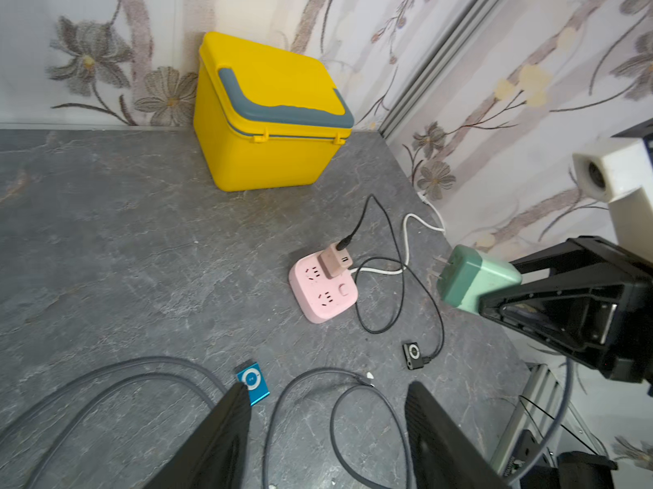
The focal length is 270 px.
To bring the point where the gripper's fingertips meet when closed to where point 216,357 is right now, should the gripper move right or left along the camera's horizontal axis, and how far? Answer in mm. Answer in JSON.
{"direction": "left", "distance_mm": 135}

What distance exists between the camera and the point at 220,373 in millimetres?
333

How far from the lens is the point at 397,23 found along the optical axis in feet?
1.90

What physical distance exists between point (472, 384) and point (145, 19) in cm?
77.0

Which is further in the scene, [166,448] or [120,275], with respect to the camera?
[120,275]

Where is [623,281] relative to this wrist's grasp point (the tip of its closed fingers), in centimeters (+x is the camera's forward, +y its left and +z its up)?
(6.6, -17.5, 2.9)

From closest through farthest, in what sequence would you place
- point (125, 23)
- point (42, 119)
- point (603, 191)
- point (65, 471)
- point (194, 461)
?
point (194, 461), point (603, 191), point (65, 471), point (125, 23), point (42, 119)

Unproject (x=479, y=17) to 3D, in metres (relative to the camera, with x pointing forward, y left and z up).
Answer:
(0.633, -0.354, 0.495)

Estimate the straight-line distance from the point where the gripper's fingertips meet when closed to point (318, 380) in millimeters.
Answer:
323

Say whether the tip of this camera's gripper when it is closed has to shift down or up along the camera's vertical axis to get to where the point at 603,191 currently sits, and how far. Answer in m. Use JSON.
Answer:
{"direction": "up", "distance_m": 0.081}

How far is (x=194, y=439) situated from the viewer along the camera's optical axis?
6.9 centimetres

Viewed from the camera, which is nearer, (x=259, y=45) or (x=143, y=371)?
(x=143, y=371)

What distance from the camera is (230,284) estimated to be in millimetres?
387

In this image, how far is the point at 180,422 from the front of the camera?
292 millimetres

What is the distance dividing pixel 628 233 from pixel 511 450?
51.1cm

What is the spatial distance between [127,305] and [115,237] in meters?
0.09

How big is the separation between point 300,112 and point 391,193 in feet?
1.27

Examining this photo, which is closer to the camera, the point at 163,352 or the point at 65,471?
the point at 65,471

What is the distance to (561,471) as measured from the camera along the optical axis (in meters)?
0.41

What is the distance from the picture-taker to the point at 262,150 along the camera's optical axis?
1.287ft

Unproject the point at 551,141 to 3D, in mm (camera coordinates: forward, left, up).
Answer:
(606, -498, 214)

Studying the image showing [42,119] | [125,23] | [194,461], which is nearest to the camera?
[194,461]

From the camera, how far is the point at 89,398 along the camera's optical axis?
0.870 ft

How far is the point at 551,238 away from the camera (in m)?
0.65

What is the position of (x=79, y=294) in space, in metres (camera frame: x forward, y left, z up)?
(0.297, 0.270, -0.051)

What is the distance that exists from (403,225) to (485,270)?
0.49 meters

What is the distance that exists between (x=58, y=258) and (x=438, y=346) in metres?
0.60
